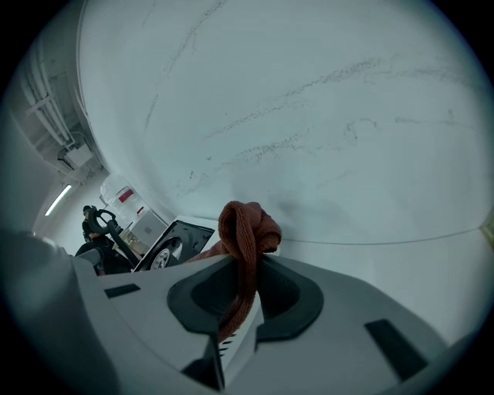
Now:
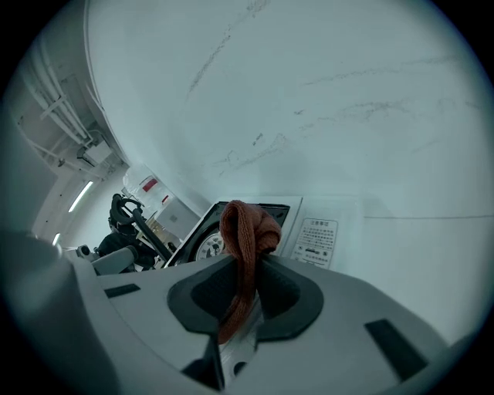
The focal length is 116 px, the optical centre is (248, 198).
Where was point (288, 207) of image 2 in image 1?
[213, 232]
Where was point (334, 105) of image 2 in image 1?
[229, 152]
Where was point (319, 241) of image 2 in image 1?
hidden
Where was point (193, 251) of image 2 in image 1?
[150, 263]
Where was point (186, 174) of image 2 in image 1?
[154, 191]
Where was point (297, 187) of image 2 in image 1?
hidden
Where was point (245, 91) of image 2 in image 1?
[174, 139]
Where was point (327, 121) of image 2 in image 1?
[229, 165]
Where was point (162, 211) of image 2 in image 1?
[137, 222]
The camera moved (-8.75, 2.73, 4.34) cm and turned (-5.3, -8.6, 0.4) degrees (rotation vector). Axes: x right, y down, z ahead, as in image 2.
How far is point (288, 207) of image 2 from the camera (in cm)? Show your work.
In image 1: (213, 232)
Lens distortion: small
Corrected for the turn = (213, 232) rotated by (5.3, 8.6, -0.4) degrees = (232, 220)
Disparity in x = 232 - 288 = -56 px
Pixels from centre = 232 - 248 = -16 px
Depth = (focal length * move right - pixels from centre * move ahead) / disparity = (116 * (-8.75) - (-16) * 4.34) / (-56) = (-1015 - (-69.44)) / (-56) = -945.56 / (-56) = 16.9 cm
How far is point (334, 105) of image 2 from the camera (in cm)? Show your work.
In image 1: (229, 152)
Lens distortion: too large to triangulate
Estimated depth ≈ 8.0 cm
